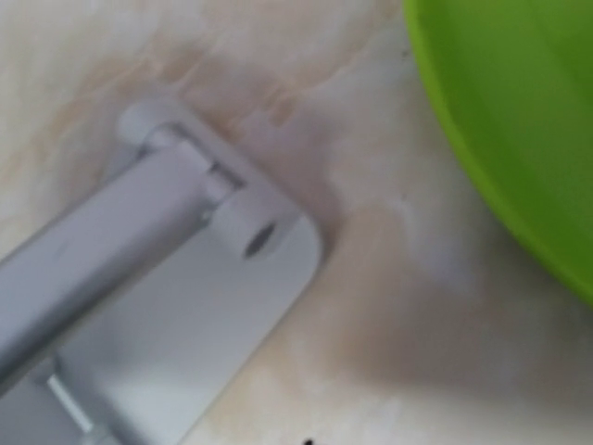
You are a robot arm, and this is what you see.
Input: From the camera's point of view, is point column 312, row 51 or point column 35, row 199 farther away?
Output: Point column 35, row 199, by depth.
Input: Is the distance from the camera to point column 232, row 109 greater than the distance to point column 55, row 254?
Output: yep
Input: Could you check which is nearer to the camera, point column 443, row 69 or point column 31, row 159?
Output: Looks like point column 443, row 69.
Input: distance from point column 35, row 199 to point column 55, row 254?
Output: My estimate is 8.1 cm.
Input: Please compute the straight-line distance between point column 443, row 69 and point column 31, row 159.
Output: Around 13.9 cm, point to point.
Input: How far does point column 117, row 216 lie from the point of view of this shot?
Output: The camera is 9.4 cm from point column 117, row 216.
